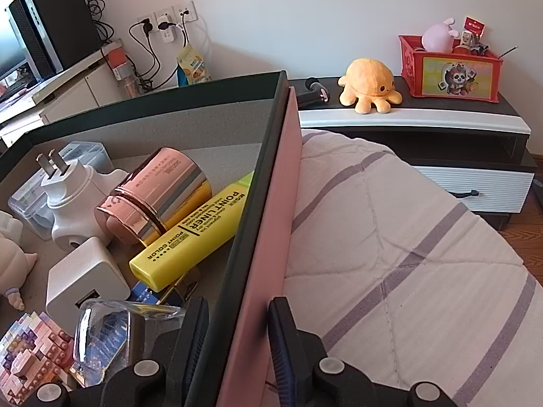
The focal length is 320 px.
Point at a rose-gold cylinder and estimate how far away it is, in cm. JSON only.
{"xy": [168, 187], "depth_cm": 16.0}
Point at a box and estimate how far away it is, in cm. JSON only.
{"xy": [431, 73], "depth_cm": 77.2}
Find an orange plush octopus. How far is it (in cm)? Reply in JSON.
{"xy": [368, 80], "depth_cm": 79.2}
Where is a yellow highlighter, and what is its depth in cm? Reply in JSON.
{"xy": [203, 231], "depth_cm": 15.0}
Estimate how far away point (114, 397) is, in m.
0.063
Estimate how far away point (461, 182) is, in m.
0.804
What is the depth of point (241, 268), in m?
0.101
